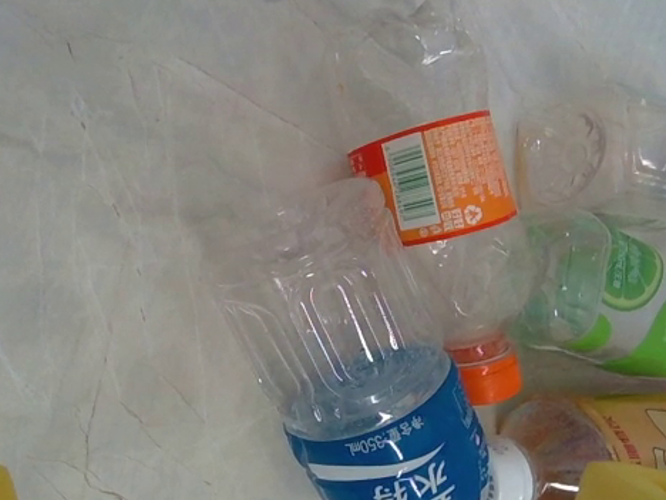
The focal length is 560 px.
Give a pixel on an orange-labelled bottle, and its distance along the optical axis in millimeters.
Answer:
(434,181), 202 millimeters

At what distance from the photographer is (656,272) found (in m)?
0.253

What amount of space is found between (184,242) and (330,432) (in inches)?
3.50

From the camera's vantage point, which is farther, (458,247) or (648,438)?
(648,438)

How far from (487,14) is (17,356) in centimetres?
27.0

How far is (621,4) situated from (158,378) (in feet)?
1.116

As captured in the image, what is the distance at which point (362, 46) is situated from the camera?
0.208 metres

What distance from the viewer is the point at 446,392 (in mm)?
186

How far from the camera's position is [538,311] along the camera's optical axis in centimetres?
23.2

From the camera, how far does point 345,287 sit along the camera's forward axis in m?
0.169

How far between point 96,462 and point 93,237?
7.9cm

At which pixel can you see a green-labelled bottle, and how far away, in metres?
(641, 309), 0.245 metres

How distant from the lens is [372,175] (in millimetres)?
217

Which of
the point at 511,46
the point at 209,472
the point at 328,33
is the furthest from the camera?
the point at 511,46

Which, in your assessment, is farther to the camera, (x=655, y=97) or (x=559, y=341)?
(x=655, y=97)

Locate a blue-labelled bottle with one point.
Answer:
(392, 466)

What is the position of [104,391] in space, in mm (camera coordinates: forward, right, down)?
(190, -81, 50)

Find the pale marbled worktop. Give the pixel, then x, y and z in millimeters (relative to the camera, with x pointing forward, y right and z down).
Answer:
[29, 224], at (184, -104, -9)

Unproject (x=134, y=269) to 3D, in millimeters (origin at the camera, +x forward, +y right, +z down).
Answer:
(200, -73, 7)

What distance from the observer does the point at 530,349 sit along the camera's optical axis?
29.1cm

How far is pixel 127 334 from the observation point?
0.643 feet
